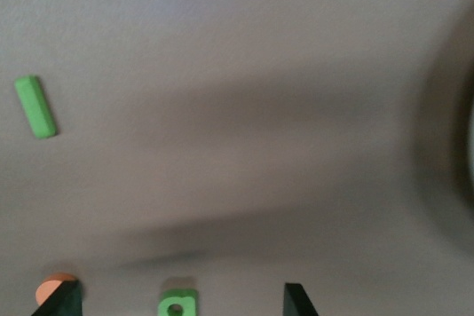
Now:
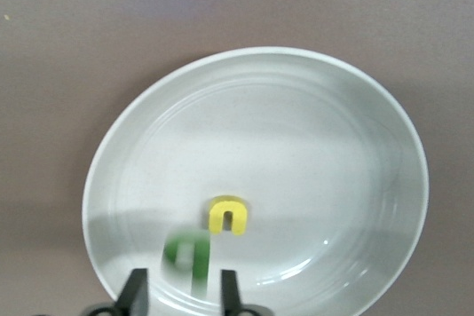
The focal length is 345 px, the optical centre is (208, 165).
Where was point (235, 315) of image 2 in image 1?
on the gripper
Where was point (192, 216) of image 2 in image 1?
out of view
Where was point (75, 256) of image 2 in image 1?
[411, 208]
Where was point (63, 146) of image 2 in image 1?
[405, 83]
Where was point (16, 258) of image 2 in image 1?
[349, 226]
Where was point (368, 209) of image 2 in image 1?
out of view
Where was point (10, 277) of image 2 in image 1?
[341, 249]
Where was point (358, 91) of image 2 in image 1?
out of view
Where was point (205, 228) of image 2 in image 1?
out of view
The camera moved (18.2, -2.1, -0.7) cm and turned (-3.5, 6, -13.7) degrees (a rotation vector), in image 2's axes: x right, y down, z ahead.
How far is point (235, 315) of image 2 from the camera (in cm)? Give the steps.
Same point in image 1: it moves with the camera, so can't triangulate
Estimated depth ≈ 11.7 cm
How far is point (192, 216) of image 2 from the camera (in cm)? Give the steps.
Same point in image 1: out of view, so can't triangulate
Estimated depth ≈ 21.7 cm
